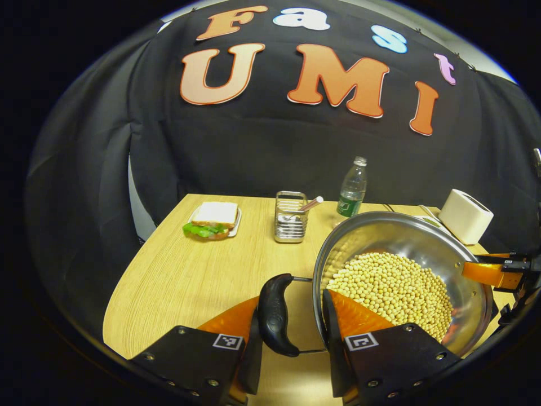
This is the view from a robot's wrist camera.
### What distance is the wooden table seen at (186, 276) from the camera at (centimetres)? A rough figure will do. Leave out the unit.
31

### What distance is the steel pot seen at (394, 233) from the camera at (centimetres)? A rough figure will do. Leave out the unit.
23

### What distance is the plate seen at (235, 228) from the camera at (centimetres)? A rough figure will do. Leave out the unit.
46

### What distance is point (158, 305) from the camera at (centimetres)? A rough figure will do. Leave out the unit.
23

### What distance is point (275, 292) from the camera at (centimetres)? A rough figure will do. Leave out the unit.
12

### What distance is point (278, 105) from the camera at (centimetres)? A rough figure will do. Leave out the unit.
56

